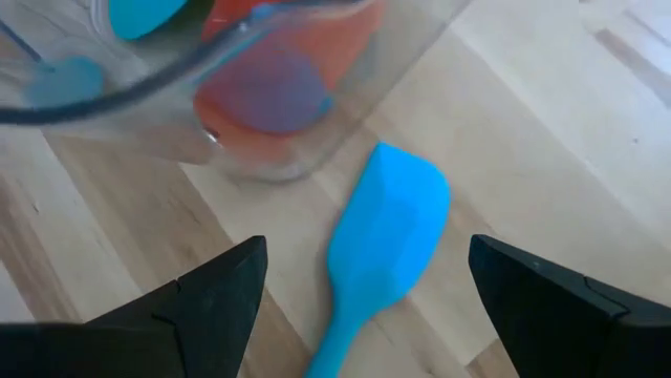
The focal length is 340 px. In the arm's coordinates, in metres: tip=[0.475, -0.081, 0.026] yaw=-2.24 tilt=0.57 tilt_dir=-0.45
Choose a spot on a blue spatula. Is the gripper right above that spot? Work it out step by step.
Blue spatula: pixel (390, 227)
Going straight down, the gripper lands at: (377, 248)
Offset right in the image ~ 0.005 m
Offset up in the image ~ 0.009 m
Image right, in the arm's axes = (cos(yaw), sin(yaw)) = (cos(-2.24), sin(-2.24)) = (-0.620, -0.784)
Image up, in the arm's axes = (-sin(yaw), cos(yaw)) = (0.784, -0.620)
Move = offset right * image right + offset up * image up = 0.005 * (-0.620, -0.784) + 0.009 * (0.784, -0.620) = (0.004, -0.009) m
Goal = tip + move = (0.475, -0.081) + (0.004, -0.009) = (0.479, -0.090) m
Distance to move = sqrt(0.004**2 + (-0.009)**2) = 0.010 m
Lined up (within 0.02 m)? 0.010 < 0.02, so yes
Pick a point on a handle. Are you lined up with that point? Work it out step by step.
Handle: pixel (343, 327)
Going straight down, the gripper lands at: (377, 248)
Offset right in the image ~ -0.014 m
Offset up in the image ~ -0.029 m
Image right, in the arm's axes = (cos(yaw), sin(yaw)) = (cos(-2.24), sin(-2.24)) = (-0.620, -0.784)
Image up, in the arm's axes = (-sin(yaw), cos(yaw)) = (0.784, -0.620)
Move = offset right * image right + offset up * image up = -0.014 * (-0.620, -0.784) + (-0.029) * (0.784, -0.620) = (-0.014, 0.029) m
Goal = tip + move = (0.475, -0.081) + (-0.014, 0.029) = (0.461, -0.052) m
Distance to move = sqrt((-0.014)**2 + 0.029**2) = 0.032 m
Lined up (within 0.02 m)? 0.032 >= 0.02, so no
